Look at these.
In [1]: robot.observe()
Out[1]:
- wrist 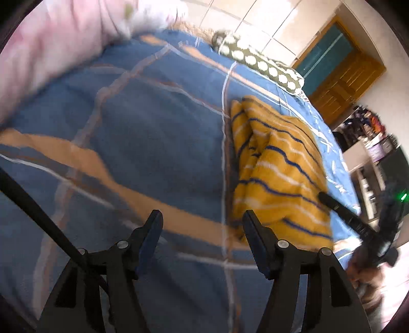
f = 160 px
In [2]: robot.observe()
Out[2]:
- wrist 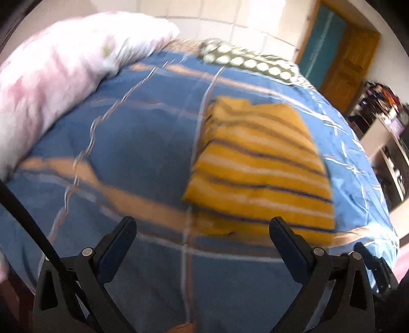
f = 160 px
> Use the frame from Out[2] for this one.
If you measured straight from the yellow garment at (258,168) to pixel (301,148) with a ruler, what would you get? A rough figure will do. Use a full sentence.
The vector from the yellow garment at (258,168) to pixel (301,148) has a length of 9 cm.
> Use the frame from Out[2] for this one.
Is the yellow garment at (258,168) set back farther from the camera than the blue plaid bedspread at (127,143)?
no
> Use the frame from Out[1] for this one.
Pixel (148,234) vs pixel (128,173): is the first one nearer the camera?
yes
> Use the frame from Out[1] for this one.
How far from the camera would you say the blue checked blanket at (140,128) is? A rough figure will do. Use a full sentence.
From where the picture was taken, the blue checked blanket at (140,128) is about 17 cm away.
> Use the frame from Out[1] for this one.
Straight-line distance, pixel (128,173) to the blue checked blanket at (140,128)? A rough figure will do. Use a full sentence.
The actual distance between pixel (128,173) and the blue checked blanket at (140,128) is close to 6 cm.
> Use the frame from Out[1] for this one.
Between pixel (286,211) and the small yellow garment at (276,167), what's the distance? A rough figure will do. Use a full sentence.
From pixel (286,211) to the small yellow garment at (276,167) it is 5 cm.
